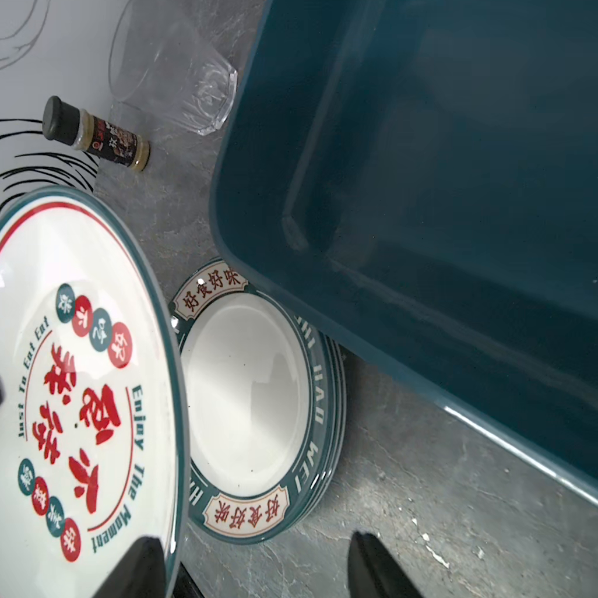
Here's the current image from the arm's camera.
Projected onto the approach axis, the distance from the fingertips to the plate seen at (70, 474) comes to 8 centimetres.
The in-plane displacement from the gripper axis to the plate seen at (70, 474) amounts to 9 centimetres left and 6 centimetres down.
